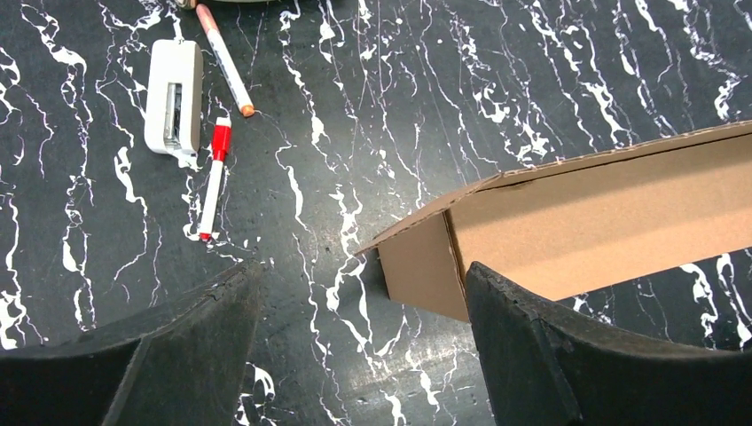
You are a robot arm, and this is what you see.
For alignment with the red-and-white marker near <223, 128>, what lateral step should the arm take (m)? Roughly is fine. Leave out the unit. Positive means left.

+0.13

For alignment with the box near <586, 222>, what lateral step should the arm take (m)? Roughly is fine. Leave out the unit. Use signs: + is left.

-0.11

For alignment with the white pen near <238, 90>, what lateral step should the arm take (m)? Roughly is fine. Leave out the unit. Positive means left.

+0.12

